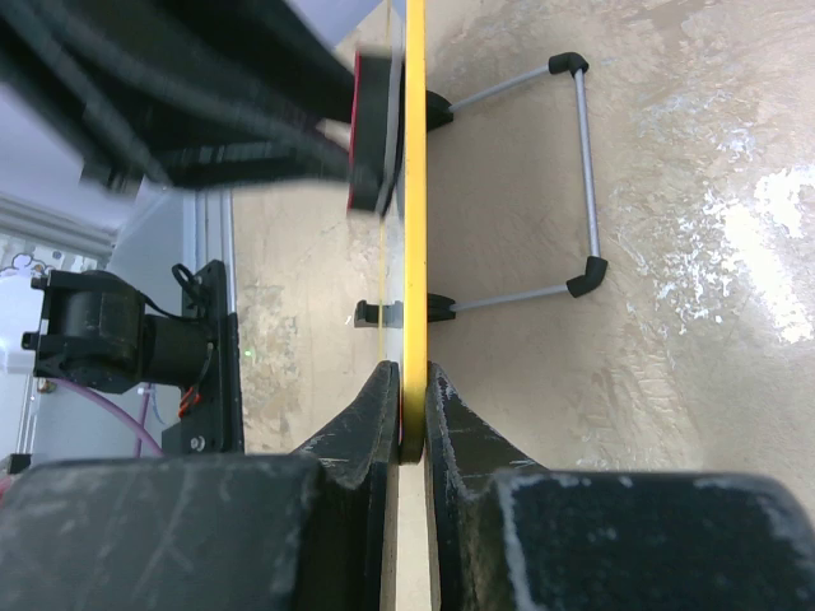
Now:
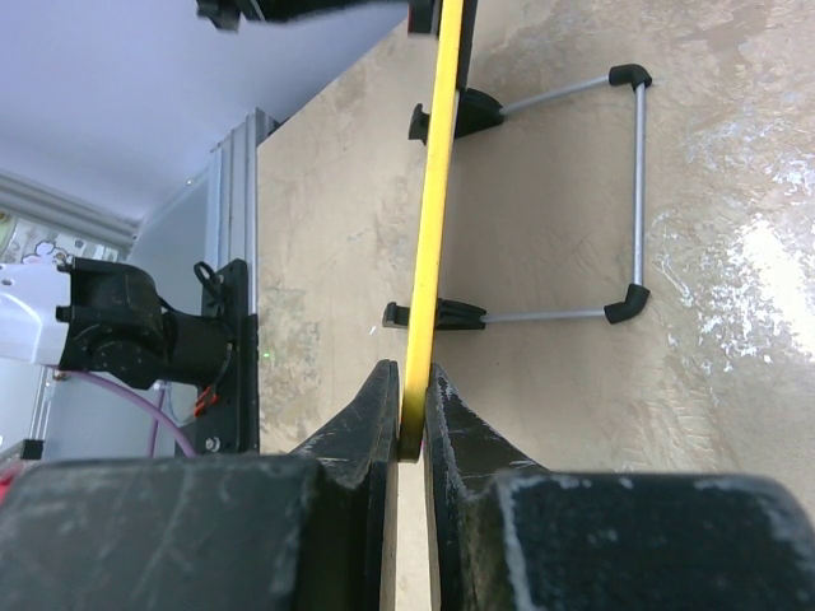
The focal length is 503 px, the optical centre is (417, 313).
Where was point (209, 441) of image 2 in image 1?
[194, 440]
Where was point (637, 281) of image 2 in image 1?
[595, 254]
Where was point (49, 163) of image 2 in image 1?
[21, 175]
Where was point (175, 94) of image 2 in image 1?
hidden
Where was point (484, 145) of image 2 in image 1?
[447, 137]
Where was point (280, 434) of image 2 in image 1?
[264, 428]
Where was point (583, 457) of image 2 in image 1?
[552, 427]
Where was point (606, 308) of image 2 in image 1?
[569, 283]
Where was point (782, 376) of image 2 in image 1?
[733, 334]
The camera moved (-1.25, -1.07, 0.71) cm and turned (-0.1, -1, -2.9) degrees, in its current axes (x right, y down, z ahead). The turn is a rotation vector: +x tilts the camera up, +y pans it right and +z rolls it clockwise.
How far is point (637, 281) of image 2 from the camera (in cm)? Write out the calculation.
Match in image 1: (595, 254)
Lens distortion: small
Without the rotation = (595, 254) rotated by (0.1, 1, 2.9) degrees = (608, 262)
Disparity in x = 608 - 637 = -29 px
Pixels from centre = 608 - 417 = 191 px
Depth = (focal length * move right - pixels from centre * move ahead) / disparity = (503 * (-1.25) - 191 * 0.71) / (-29) = (-628.75 - 135.61) / (-29) = -764.36 / (-29) = 26.4 cm
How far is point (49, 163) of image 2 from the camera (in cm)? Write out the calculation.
Match in image 1: (21, 175)
Lens distortion: small
Without the rotation = (21, 175) rotated by (0.1, 1, 2.9) degrees = (42, 157)
Disparity in x = 42 - 49 = -7 px, too small to triangulate
Depth by eye ≈ 61.5 cm
